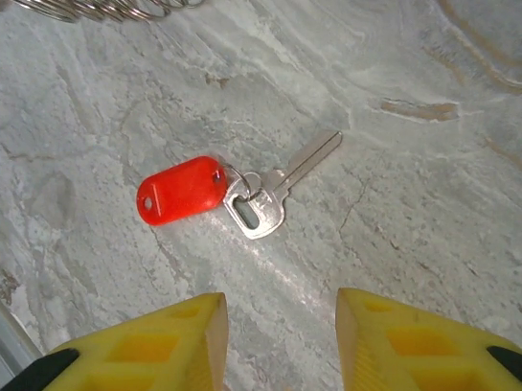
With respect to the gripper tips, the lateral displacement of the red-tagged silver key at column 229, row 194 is 2.0 cm to the left.
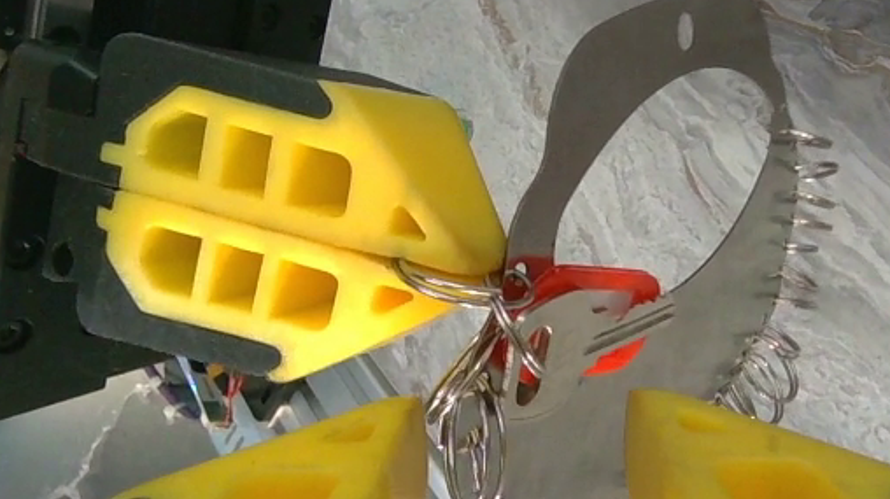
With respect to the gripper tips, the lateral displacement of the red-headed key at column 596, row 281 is 1.3 cm to the right.
